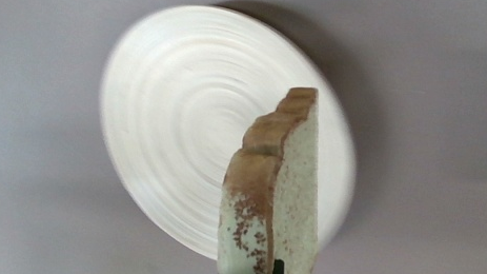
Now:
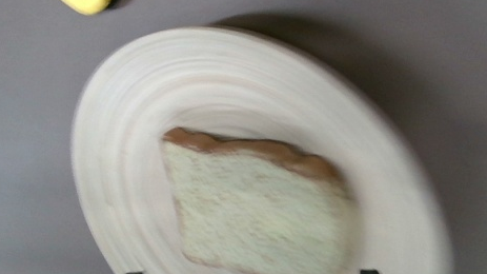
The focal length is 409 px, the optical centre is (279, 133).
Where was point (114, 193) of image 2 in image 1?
[131, 124]
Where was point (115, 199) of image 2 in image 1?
[131, 129]
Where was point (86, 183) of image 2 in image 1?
[110, 116]
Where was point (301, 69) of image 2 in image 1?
[274, 39]
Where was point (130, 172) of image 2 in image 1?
[146, 108]
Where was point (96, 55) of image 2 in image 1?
[126, 20]
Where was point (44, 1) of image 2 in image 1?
out of view
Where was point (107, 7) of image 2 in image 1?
out of view
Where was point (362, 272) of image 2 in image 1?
on the gripper
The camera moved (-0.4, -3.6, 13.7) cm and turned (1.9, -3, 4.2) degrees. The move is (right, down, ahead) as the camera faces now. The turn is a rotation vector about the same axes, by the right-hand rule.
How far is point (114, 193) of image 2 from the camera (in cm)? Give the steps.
Match in image 1: (131, 124)
Lens distortion: small
Without the rotation = (131, 124) rotated by (-1.9, 3, -4.2) degrees = (155, 147)
Parallax in y = 147 − 193 = -46 px
Pixels from centre = 147 − 133 = 14 px
Depth = (focal length × move down − pixels from centre × move ahead) / parallax = (409 × (-3.6) − 14 × 13.7) / (-46) = (-1472.4 − 191.8) / (-46) = -1664.2 / (-46) = 36.2 cm
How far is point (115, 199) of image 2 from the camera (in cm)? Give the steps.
Match in image 1: (131, 129)
Lens distortion: small
Without the rotation = (131, 129) rotated by (-1.9, 3, -4.2) degrees = (155, 152)
Parallax in y = 152 − 199 = -47 px
Pixels from centre = 152 − 133 = 19 px
Depth = (focal length × move down − pixels from centre × move ahead) / parallax = (409 × (-3.6) − 19 × 13.7) / (-47) = (-1472.4 − 260.3) / (-47) = -1732.7 / (-47) = 36.9 cm
